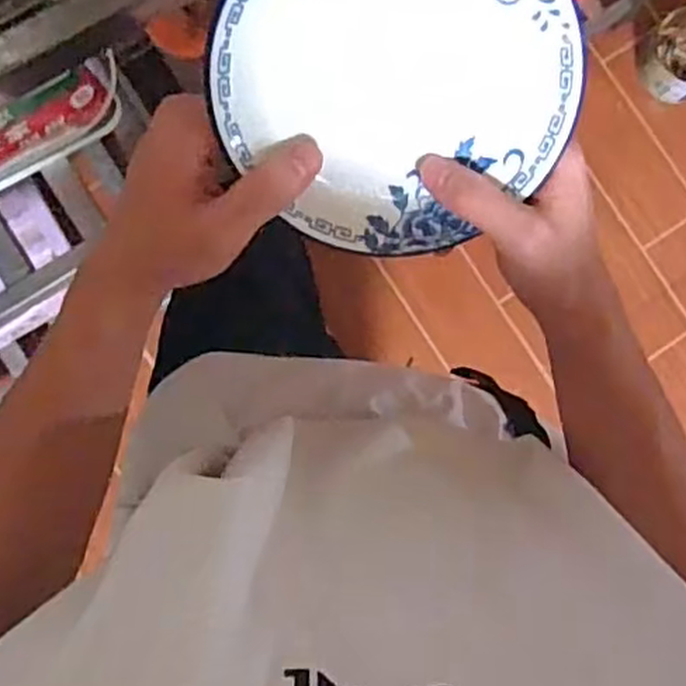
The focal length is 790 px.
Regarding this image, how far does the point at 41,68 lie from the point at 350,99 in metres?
0.261

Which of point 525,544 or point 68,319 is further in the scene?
point 68,319

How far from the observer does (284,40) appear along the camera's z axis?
12.95 inches

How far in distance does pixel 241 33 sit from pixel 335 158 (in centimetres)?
7.1

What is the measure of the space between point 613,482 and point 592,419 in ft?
0.120

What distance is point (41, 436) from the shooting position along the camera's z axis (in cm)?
39.7

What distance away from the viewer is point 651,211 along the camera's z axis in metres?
1.441

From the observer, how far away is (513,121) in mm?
353

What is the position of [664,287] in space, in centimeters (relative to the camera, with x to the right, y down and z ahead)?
(60.5, -10.5, 143.0)

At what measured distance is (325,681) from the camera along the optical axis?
0.252 m

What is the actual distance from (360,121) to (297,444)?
6.78 inches

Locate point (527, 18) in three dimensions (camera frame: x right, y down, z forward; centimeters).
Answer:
(7.9, -13.9, 32.2)

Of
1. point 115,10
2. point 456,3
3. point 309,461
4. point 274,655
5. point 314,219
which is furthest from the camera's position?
point 115,10

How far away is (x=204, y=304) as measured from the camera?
77.6cm

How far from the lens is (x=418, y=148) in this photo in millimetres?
363

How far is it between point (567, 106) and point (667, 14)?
124.7 cm

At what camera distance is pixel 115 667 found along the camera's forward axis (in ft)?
0.784

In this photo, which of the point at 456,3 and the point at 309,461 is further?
the point at 309,461

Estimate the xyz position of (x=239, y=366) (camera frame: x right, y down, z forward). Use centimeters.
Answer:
(-7.6, 1.6, 59.9)

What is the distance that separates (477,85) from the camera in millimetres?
346

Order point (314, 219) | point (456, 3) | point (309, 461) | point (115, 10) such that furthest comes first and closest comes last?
point (115, 10), point (309, 461), point (314, 219), point (456, 3)

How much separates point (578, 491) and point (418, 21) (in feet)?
0.797

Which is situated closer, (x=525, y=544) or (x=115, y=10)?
(x=525, y=544)
